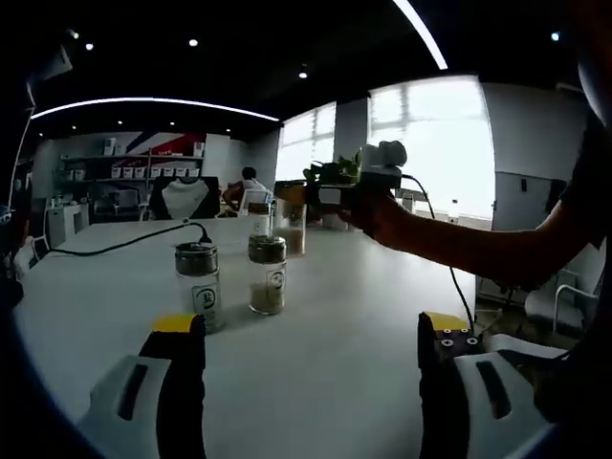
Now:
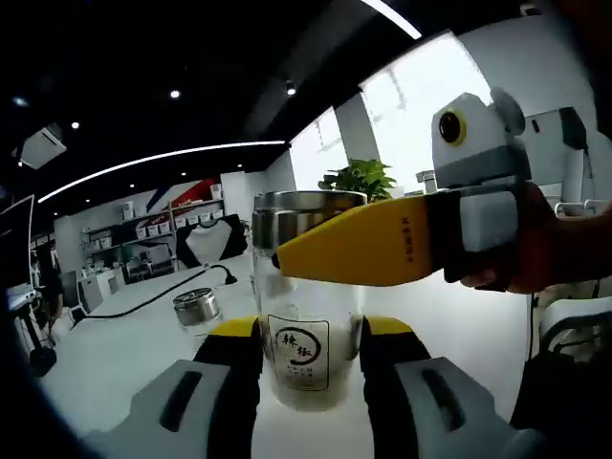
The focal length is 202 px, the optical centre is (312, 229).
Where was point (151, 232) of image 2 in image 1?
[125, 174]
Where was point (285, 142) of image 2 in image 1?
[279, 120]
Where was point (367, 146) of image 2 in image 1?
[356, 149]
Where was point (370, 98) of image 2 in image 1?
[375, 106]
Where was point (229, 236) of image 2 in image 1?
[205, 197]
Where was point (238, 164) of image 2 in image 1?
[227, 129]
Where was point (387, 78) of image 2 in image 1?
[397, 94]
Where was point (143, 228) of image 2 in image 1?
[119, 168]
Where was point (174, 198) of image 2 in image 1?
[155, 145]
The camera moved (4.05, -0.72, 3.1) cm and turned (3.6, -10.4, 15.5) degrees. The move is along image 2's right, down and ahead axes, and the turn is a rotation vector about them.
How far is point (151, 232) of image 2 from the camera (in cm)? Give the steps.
Match in image 1: (125, 174)
Lens distortion: too large to triangulate
Depth by eye ~ 365.1 cm
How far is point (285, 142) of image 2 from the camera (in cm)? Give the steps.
Match in image 1: (279, 120)
Lens distortion: too large to triangulate
Depth by eye ~ 414.1 cm
